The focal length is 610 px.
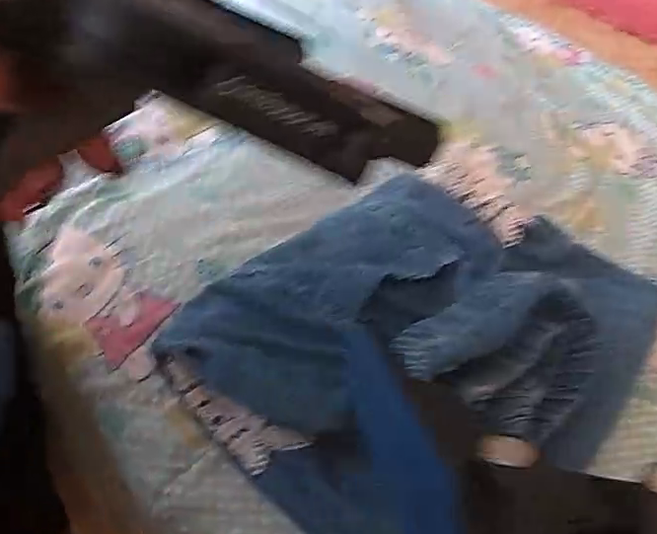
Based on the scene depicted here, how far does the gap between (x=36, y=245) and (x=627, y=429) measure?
35.9 centimetres

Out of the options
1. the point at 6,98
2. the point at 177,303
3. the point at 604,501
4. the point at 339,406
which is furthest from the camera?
the point at 177,303

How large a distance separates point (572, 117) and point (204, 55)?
1.546 feet

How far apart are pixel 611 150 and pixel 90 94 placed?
0.467 meters

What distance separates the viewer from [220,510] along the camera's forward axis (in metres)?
0.256

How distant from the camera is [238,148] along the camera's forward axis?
0.420m

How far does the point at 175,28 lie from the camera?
12.8cm

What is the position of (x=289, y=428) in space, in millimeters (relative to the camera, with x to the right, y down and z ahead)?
(-15, 72, 265)

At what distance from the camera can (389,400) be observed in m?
0.106

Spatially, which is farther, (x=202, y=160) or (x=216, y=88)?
(x=202, y=160)

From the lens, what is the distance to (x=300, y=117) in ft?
0.487

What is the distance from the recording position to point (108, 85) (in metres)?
0.138

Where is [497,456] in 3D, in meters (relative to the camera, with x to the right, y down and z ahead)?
(0.027, 0.029, 0.087)

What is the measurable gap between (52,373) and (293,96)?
0.824ft

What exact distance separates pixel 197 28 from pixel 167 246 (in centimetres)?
23.1

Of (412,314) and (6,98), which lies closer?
(6,98)

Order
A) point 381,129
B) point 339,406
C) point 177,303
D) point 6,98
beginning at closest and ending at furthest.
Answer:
point 6,98 < point 381,129 < point 339,406 < point 177,303

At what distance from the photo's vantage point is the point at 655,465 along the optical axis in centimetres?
26.7

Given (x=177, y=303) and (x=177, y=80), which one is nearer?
(x=177, y=80)

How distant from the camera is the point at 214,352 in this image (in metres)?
0.279

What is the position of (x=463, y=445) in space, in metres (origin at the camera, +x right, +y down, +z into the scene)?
(0.022, 0.027, 0.089)

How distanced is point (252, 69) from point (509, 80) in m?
0.478

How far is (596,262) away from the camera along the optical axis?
0.343 metres
